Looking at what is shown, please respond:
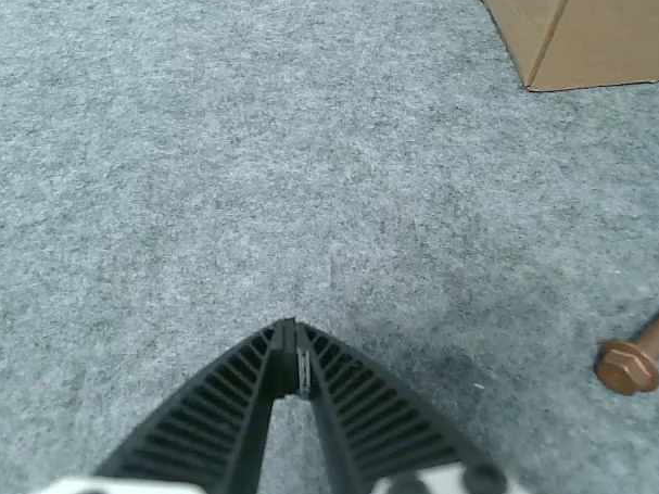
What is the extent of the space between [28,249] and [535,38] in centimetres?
25.3

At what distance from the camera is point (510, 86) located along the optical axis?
26.1 cm

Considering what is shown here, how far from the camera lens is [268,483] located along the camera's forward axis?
0.164m

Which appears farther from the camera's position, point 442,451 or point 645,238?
point 645,238

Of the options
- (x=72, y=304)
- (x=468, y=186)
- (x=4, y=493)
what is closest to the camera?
(x=4, y=493)

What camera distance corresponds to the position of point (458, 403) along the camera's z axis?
17.7cm

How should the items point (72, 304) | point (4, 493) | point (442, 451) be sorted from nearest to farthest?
1. point (442, 451)
2. point (4, 493)
3. point (72, 304)

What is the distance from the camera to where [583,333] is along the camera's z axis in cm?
19.0

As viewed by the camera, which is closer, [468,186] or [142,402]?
[142,402]

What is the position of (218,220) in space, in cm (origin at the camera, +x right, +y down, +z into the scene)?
(-5.0, -1.2, 21.9)

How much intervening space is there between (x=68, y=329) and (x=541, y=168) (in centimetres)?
21.7

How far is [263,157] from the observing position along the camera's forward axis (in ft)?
0.781

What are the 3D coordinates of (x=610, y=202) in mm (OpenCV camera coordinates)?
(126, -20, 221)

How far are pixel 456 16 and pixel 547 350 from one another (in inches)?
8.07

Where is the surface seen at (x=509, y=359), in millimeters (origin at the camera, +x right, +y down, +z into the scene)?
(68, 42, 185)

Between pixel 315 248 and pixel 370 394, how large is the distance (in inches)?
4.48

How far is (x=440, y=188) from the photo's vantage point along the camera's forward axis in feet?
0.744

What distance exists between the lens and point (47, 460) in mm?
168

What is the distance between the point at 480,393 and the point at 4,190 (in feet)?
0.749

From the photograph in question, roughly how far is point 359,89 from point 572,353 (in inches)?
6.45

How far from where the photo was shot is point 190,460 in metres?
0.083

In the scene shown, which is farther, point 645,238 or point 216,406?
point 645,238

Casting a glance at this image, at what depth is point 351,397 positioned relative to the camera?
98mm
